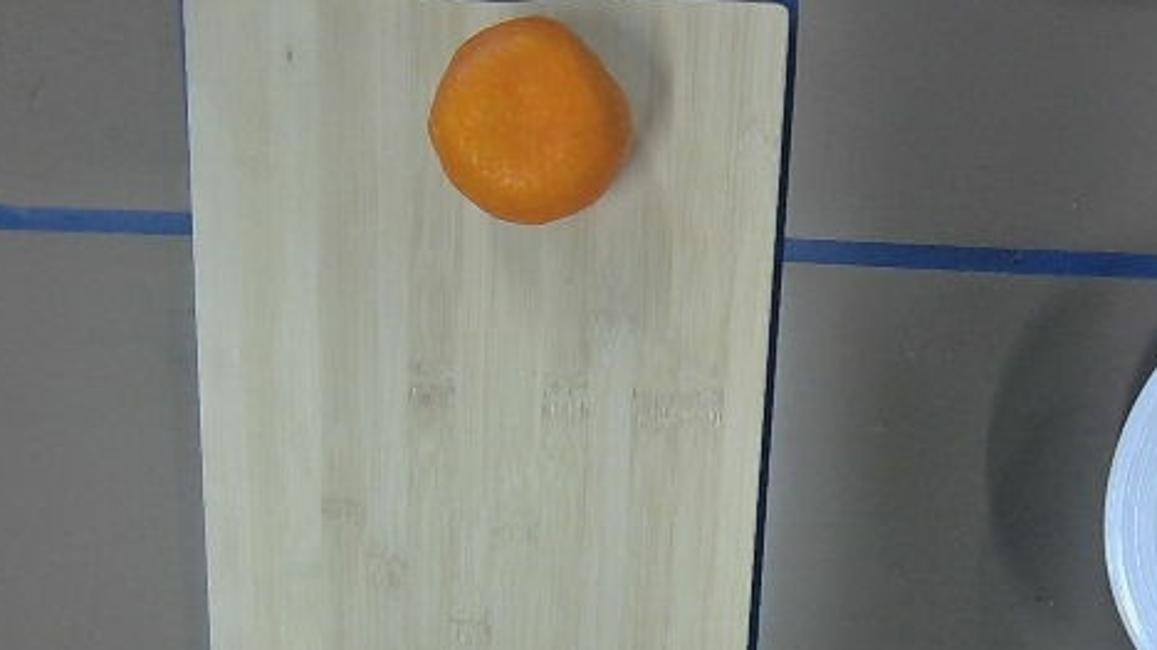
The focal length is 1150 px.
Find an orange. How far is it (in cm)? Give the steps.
Location: (527, 124)
Edge pixels: (457, 52), (599, 193)
Size in pixels = √((599 - 457)² + (193 - 52)²) = 200 px
Real size ≈ 6.8 cm
Distance from the camera = focal length × real size / size in pixels = 1150 × 6.8 / 200 = 39.1 cm
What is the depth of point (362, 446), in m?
0.494
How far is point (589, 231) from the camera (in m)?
0.467
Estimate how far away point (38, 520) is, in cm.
52.4
